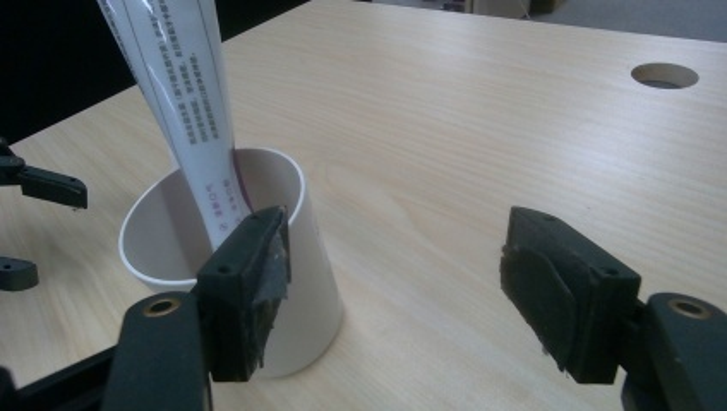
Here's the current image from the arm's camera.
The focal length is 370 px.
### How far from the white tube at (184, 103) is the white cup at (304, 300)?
about 94 millimeters

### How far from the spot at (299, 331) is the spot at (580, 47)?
about 407 millimeters

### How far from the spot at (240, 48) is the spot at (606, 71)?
about 445 millimeters

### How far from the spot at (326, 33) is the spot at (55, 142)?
about 352 millimeters

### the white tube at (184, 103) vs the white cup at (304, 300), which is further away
the white cup

